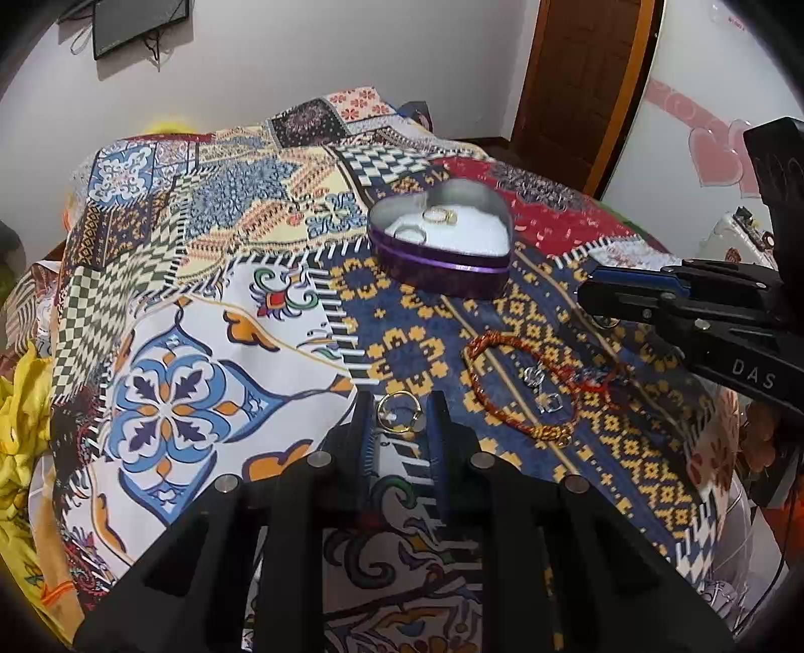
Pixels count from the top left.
[request] Is the heart-shaped tin small enough across to fit a 70 mm opening? (yes/no)
[reply] No
